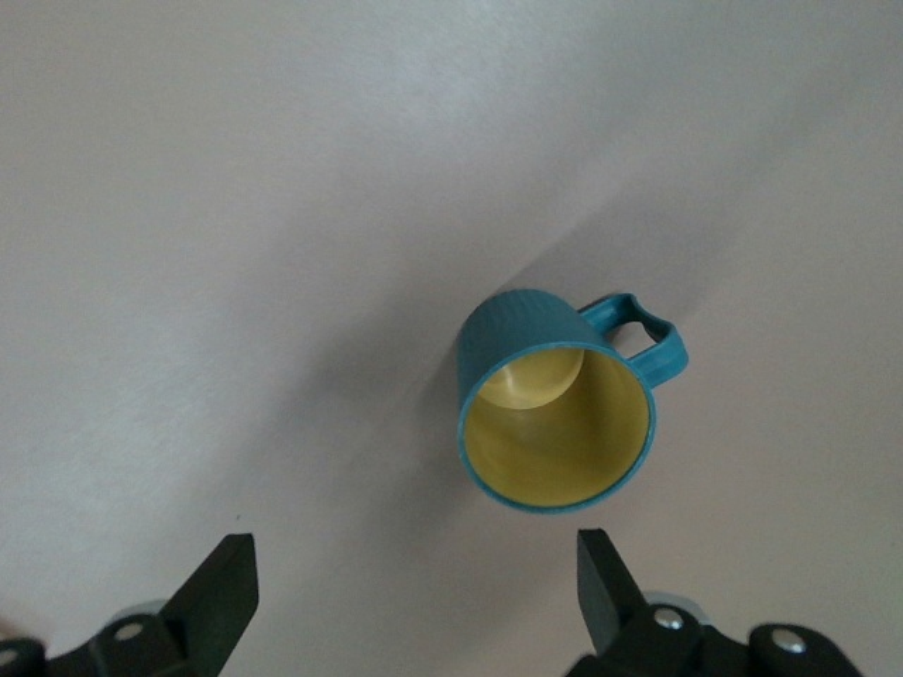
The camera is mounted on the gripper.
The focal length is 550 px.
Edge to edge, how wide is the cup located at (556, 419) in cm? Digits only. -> 7.9
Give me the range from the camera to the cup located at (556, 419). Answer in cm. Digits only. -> 30.9
